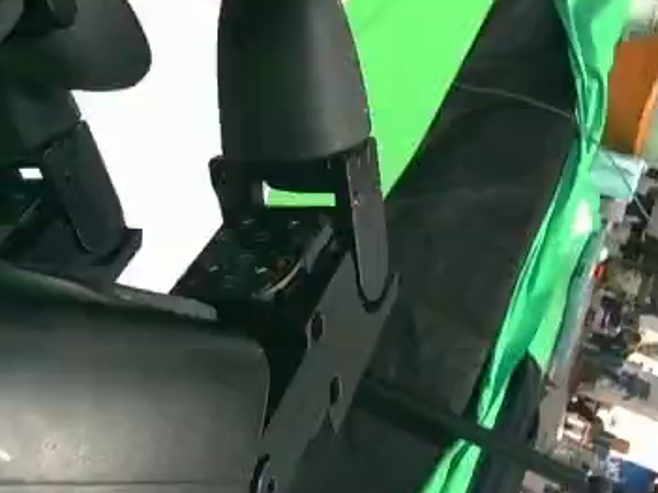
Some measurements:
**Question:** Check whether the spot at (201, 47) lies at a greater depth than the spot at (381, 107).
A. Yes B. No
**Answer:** B.

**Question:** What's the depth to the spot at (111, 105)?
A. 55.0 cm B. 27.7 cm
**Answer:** B.

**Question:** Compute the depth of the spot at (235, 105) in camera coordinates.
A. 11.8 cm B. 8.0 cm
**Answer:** A.

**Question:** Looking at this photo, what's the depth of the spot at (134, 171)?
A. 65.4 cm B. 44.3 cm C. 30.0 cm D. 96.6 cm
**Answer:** C.

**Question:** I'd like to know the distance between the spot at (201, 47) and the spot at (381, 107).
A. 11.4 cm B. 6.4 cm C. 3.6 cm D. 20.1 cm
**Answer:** D.

